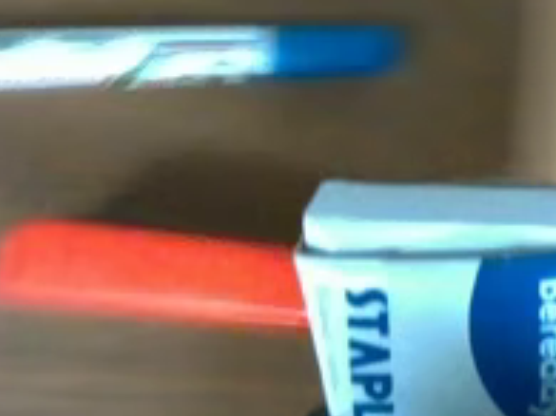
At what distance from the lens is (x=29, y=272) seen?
0.832 feet

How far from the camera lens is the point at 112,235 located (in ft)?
0.84

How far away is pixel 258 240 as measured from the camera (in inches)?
11.58

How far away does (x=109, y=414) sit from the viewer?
0.948 feet

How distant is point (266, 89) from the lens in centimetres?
29.8

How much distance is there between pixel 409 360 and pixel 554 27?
9.86 inches

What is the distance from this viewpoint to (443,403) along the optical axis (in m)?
0.08

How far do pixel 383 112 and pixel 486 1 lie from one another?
53 millimetres

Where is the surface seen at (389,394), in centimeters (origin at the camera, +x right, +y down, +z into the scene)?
(1.0, 1.6, 8.0)

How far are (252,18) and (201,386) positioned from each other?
113mm

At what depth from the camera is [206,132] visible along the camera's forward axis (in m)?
0.30

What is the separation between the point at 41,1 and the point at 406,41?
0.11 m

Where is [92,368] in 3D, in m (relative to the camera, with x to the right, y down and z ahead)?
(-0.050, 0.045, 0.290)

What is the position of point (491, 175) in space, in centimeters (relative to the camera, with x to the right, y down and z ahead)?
(7.0, -1.0, 29.8)

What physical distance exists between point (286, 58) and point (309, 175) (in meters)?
0.04

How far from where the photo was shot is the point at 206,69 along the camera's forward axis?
0.937 ft

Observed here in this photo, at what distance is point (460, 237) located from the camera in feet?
0.25

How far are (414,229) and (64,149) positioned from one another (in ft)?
0.76
